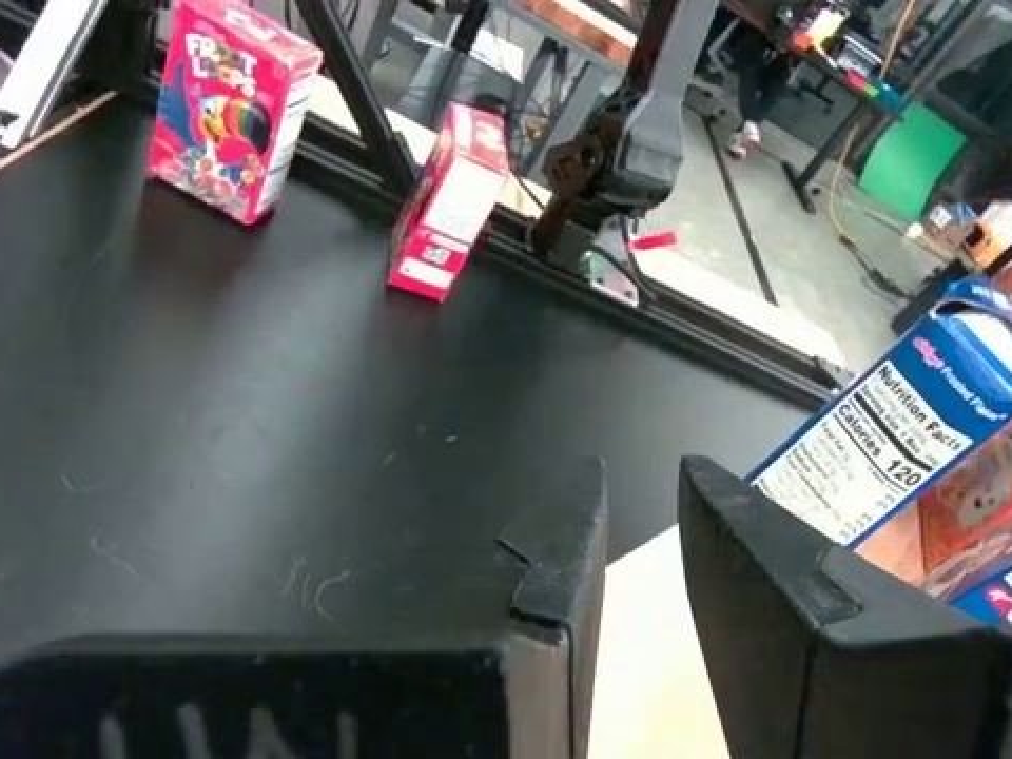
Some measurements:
**How long is the red box at (464,171), as best you can tell?**
approx. 13.7 centimetres

**distance camera the red box at (464,171)**
approx. 44.8 centimetres

**Please report the distance between the lens and the blue cereal box at (943,388).**
approx. 19.5 centimetres

